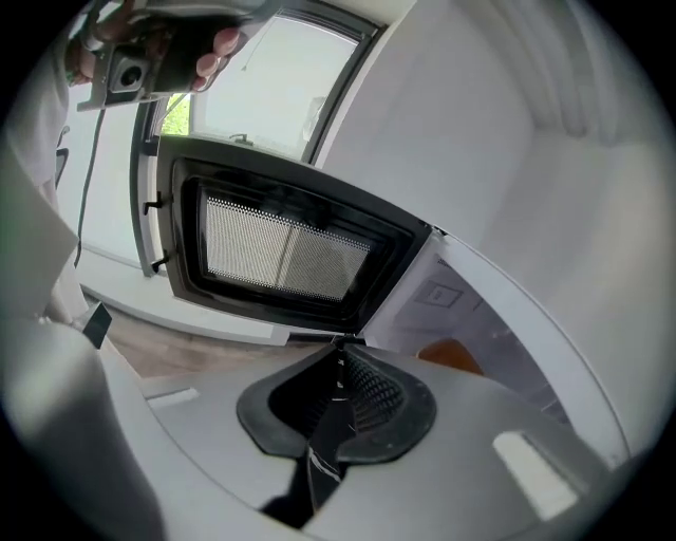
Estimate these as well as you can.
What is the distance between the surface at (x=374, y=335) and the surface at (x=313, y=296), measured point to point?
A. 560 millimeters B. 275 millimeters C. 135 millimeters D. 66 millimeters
C.
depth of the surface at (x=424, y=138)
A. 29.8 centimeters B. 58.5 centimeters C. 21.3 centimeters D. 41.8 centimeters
D.
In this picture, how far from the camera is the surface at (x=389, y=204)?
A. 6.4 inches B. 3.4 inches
A.
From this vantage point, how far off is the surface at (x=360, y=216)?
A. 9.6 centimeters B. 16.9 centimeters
B.
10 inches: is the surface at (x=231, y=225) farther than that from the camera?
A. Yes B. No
B.
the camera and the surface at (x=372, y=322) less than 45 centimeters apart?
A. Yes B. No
A.
